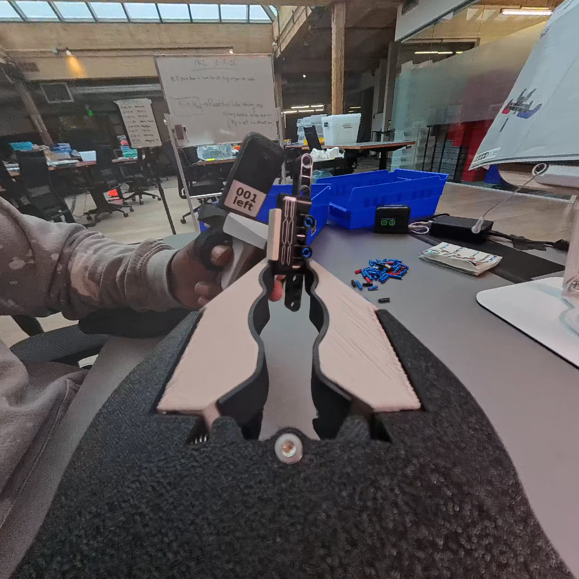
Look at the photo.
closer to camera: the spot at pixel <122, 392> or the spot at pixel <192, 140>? spot at pixel <122, 392>
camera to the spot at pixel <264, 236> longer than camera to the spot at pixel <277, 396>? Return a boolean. false
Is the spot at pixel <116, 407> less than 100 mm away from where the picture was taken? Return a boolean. true
